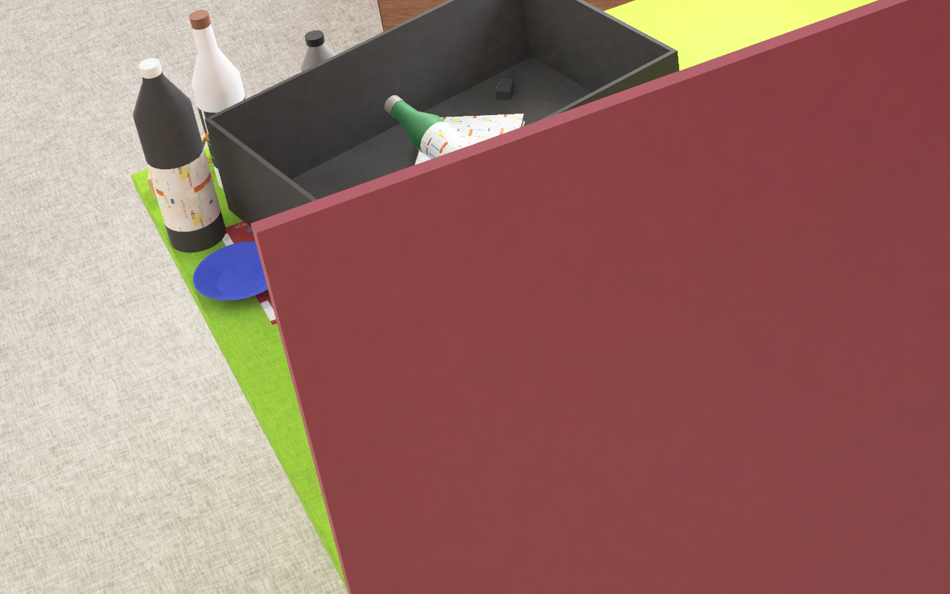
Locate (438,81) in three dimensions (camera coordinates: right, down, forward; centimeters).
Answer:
(-6.0, -35.2, 329.4)

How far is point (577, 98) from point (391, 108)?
12.33 inches

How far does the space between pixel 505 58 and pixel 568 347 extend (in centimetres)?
113.2

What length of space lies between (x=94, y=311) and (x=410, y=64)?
133.3 centimetres

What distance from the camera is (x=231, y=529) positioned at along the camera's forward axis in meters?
3.704

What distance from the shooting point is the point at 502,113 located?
3.264m

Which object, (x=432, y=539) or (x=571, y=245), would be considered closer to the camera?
(x=571, y=245)

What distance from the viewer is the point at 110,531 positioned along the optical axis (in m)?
3.746

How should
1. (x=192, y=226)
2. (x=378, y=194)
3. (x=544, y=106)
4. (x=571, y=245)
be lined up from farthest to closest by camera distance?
(x=544, y=106)
(x=192, y=226)
(x=571, y=245)
(x=378, y=194)

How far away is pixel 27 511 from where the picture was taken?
12.544ft

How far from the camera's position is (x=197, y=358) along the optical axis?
4117 mm

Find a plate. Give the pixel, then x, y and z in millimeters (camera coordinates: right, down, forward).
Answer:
(231,273), at (-364, -35, 3020)

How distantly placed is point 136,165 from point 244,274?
5.903 ft

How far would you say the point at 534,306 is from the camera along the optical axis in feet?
7.443

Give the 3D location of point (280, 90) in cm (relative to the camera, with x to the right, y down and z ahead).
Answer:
(-29.9, -31.8, 311.5)

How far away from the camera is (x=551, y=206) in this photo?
220.2 centimetres

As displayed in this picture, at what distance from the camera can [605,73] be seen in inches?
126.51

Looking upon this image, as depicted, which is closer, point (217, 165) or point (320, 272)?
point (320, 272)
